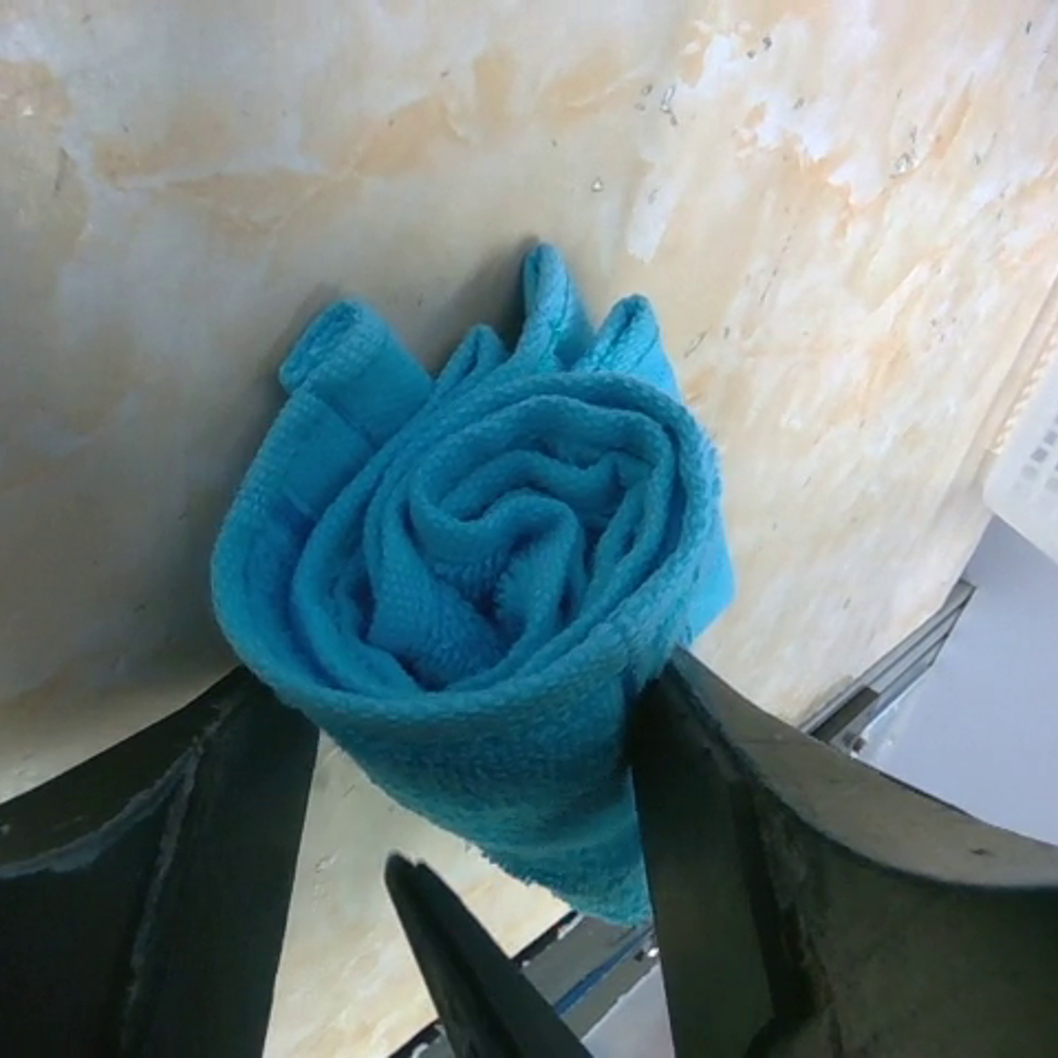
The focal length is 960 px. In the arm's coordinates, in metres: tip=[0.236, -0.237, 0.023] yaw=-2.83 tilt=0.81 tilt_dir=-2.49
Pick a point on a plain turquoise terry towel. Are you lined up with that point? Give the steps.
Plain turquoise terry towel: pixel (477, 567)
Where the gripper would land, going straight down: (463, 652)
Error right in the picture ~ -0.008 m
Error up in the picture ~ 0.026 m
Picture right, in the arm's axes = (cos(yaw), sin(yaw)) = (cos(-2.83), sin(-2.83)) = (-0.952, -0.307)
Picture up, in the arm's axes = (-sin(yaw), cos(yaw)) = (0.307, -0.952)
Move = error right * picture right + error up * picture up = -0.008 * (-0.952, -0.307) + 0.026 * (0.307, -0.952) = (0.016, -0.022) m
New position = tip + move = (0.236, -0.237) + (0.016, -0.022) = (0.252, -0.259) m
Length of the move = sqrt(0.016**2 + (-0.022)**2) = 0.027 m
Lined up (within 0.02 m)? 0.027 >= 0.02, so no
